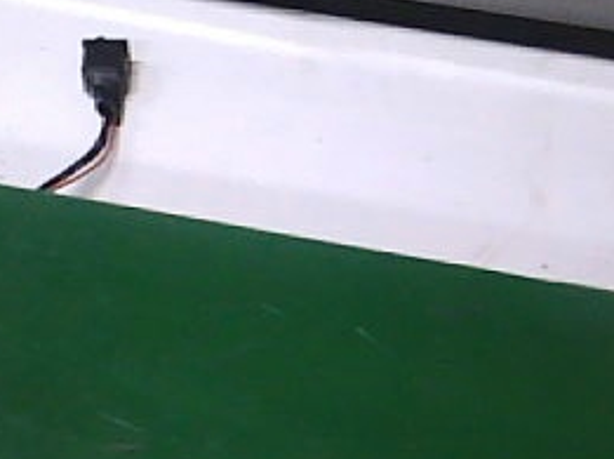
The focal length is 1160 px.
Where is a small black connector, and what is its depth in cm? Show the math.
Location: (107, 57)
Edge pixels: (107, 38), (107, 121)
Span in the image = 121 - 38 = 83 px
True span ≈ 3.7 cm
Depth = focal length * true span / span in the image = 1160 * 3.7 / 83 = 51.7 cm
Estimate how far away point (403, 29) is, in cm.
52.6
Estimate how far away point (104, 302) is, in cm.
37.9
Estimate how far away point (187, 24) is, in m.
0.533
